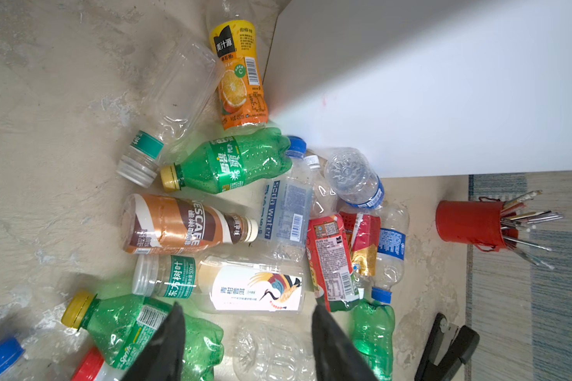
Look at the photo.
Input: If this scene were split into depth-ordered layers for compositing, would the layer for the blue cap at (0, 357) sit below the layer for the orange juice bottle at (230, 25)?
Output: no
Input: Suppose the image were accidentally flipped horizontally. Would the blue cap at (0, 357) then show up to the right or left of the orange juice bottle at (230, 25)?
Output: right
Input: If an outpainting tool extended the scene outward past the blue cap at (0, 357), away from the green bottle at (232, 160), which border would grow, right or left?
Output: left
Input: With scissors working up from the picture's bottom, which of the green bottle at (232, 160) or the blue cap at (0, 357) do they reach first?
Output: the blue cap
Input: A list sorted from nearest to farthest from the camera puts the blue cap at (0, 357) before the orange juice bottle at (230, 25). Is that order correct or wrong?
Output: correct
